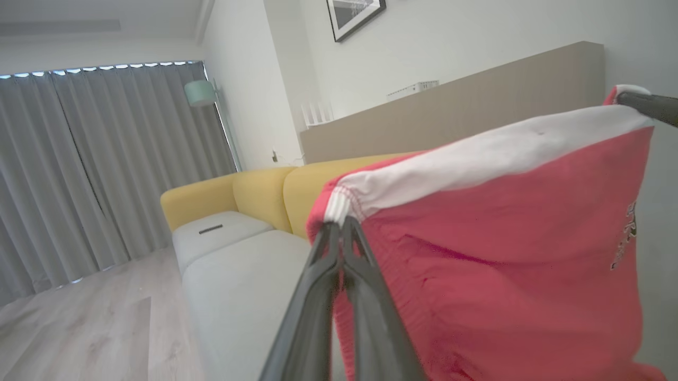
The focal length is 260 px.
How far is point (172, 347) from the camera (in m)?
1.21
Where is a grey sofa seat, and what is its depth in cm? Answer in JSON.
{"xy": [194, 244], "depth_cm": 155.5}
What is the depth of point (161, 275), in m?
2.18
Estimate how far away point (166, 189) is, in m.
3.03
